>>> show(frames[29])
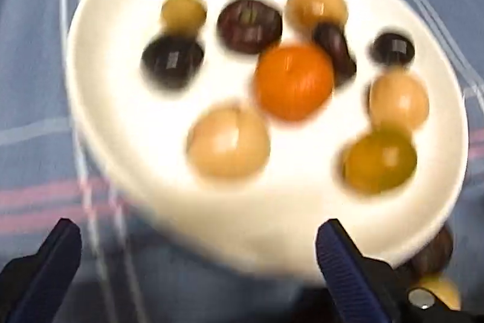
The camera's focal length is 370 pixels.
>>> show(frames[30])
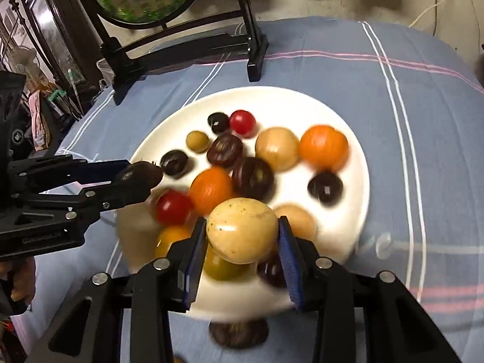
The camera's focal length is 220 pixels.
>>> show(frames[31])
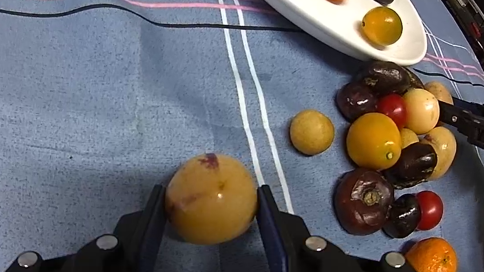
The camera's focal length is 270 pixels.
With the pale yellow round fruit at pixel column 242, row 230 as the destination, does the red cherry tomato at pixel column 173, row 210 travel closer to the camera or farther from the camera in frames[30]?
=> Closer.
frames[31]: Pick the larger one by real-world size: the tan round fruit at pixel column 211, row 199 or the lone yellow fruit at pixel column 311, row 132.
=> The tan round fruit.
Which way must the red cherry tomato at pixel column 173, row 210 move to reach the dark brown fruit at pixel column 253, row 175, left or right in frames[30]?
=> Right.
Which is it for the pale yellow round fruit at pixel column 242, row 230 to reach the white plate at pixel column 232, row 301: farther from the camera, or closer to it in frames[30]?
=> Farther.
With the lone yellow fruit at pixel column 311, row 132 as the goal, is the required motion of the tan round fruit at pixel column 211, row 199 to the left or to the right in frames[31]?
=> Right.
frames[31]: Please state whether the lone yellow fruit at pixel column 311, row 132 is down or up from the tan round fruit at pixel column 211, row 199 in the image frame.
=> Up.
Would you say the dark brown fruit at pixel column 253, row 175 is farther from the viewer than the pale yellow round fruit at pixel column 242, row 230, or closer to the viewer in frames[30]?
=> Farther.
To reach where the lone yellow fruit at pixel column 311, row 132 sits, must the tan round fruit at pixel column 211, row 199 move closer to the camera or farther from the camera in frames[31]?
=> Farther.
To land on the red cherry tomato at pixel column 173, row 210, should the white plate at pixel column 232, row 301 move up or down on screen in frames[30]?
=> Up.
